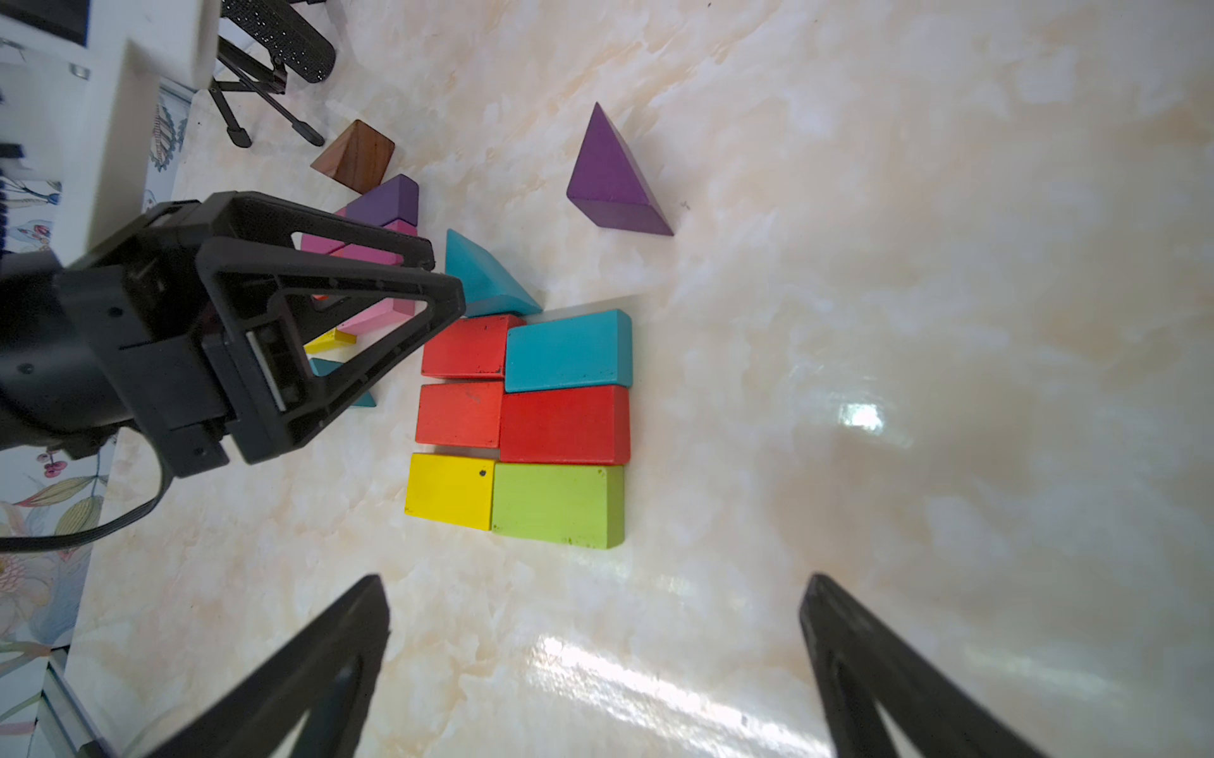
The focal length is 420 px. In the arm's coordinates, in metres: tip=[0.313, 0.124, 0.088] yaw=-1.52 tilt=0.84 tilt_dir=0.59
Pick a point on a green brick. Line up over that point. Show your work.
Green brick: pixel (554, 503)
Spot straight below the gripper: (697, 550)
Gap right in the picture ≈ -0.056 m
Gap up in the picture ≈ 0.014 m
Picture right, in the arm's axes = (cos(yaw), sin(yaw)) = (cos(-1.52), sin(-1.52)) = (0.051, -0.999)
Picture up, in the arm's axes = (-sin(yaw), cos(yaw)) = (0.999, 0.051)
Move = gap right · picture right + gap up · picture up = -0.056 · (0.051, -0.999) + 0.014 · (0.999, 0.051) = (0.011, 0.057) m
Goal = tip + move = (0.313, 0.124) + (0.011, 0.057) = (0.324, 0.181) m
Distance to move = √(0.011² + 0.057²) = 0.058 m
Lined up before moving (within 0.02 m)? 0.058 ≥ 0.02, so no
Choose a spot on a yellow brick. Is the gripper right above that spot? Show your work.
Yellow brick: pixel (449, 493)
Spot straight below the gripper: (697, 550)
Gap right in the picture ≈ -0.120 m
Gap up in the picture ≈ 0.016 m
Picture right, in the arm's axes = (cos(yaw), sin(yaw)) = (cos(-1.52), sin(-1.52)) = (0.051, -0.999)
Picture up, in the arm's axes = (-sin(yaw), cos(yaw)) = (0.999, 0.051)
Move = gap right · picture right + gap up · picture up = -0.120 · (0.051, -0.999) + 0.016 · (0.999, 0.051) = (0.010, 0.121) m
Goal = tip + move = (0.313, 0.124) + (0.010, 0.121) = (0.323, 0.245) m
Distance to move = √(0.010² + 0.121²) = 0.121 m
Lined up (within 0.02 m)? 0.121 ≥ 0.02, so no
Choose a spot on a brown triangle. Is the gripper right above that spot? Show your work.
Brown triangle: pixel (351, 162)
Spot straight below the gripper: (697, 550)
Gap right in the picture ≈ -0.225 m
Gap up in the picture ≈ 0.222 m
Picture right, in the arm's axes = (cos(yaw), sin(yaw)) = (cos(-1.52), sin(-1.52)) = (0.051, -0.999)
Picture up, in the arm's axes = (-sin(yaw), cos(yaw)) = (0.999, 0.051)
Move = gap right · picture right + gap up · picture up = -0.225 · (0.051, -0.999) + 0.222 · (0.999, 0.051) = (0.210, 0.236) m
Goal = tip + move = (0.313, 0.124) + (0.210, 0.236) = (0.523, 0.360) m
Distance to move = √(0.210² + 0.236²) = 0.316 m
Lined up (within 0.02 m)? 0.316 ≥ 0.02, so no
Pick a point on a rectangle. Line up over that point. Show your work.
Rectangle: pixel (575, 351)
Spot straight below the gripper: (697, 550)
Gap right in the picture ≈ -0.045 m
Gap up in the picture ≈ 0.074 m
Picture right, in the arm's axes = (cos(yaw), sin(yaw)) = (cos(-1.52), sin(-1.52)) = (0.051, -0.999)
Picture up, in the arm's axes = (-sin(yaw), cos(yaw)) = (0.999, 0.051)
Move = gap right · picture right + gap up · picture up = -0.045 · (0.051, -0.999) + 0.074 · (0.999, 0.051) = (0.072, 0.049) m
Goal = tip + move = (0.313, 0.124) + (0.072, 0.049) = (0.385, 0.173) m
Distance to move = √(0.072² + 0.049²) = 0.087 m
Lined up before moving (within 0.02 m)? 0.087 ≥ 0.02, so no
